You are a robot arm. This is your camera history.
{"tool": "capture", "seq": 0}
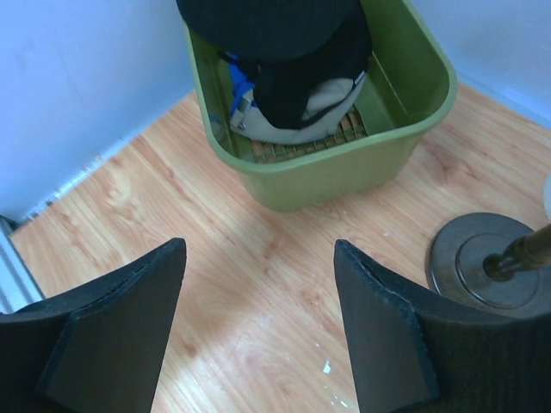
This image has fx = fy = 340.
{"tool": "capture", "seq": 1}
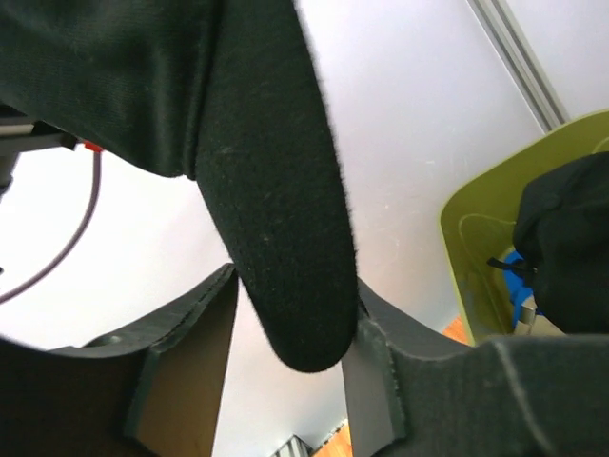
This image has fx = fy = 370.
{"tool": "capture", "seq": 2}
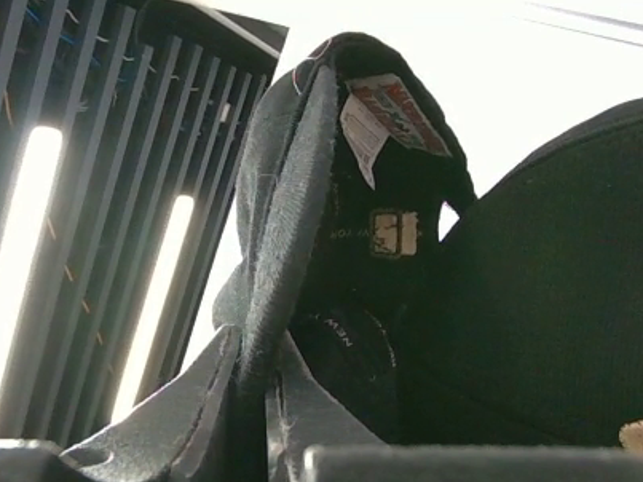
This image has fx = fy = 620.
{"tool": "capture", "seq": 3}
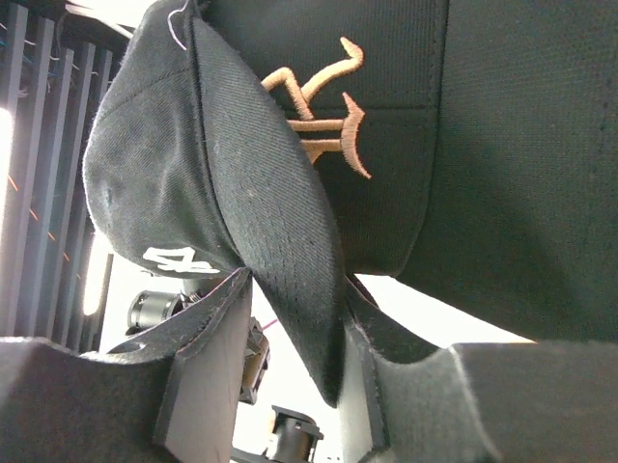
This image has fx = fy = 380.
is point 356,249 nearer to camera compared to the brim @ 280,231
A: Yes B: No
B
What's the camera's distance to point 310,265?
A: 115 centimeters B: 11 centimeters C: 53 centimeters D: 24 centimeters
B
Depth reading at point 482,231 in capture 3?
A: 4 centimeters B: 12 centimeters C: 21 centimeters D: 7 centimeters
B
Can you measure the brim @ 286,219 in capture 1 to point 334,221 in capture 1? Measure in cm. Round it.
1 centimeter
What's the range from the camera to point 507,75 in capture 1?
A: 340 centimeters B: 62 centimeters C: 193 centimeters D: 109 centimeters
B
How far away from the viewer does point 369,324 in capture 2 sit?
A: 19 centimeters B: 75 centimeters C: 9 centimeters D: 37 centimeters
A
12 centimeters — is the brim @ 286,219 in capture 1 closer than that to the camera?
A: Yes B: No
A
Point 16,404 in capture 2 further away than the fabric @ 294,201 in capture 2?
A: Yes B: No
A
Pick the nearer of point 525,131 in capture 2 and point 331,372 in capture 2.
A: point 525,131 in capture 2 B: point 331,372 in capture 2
B
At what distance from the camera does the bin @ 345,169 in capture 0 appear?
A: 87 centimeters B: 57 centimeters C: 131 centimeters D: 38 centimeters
D
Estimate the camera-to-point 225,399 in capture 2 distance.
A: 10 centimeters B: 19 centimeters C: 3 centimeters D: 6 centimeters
A
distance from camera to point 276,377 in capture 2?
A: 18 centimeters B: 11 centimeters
B
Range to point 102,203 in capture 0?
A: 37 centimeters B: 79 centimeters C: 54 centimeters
C
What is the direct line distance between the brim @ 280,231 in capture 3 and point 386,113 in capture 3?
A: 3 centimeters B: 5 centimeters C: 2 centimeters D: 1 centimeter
B
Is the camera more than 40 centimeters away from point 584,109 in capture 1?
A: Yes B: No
A
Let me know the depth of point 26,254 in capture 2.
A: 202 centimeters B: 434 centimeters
A
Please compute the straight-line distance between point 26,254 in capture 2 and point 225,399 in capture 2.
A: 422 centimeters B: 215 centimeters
B
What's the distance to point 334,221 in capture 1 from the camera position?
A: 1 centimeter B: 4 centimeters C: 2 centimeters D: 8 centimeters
D
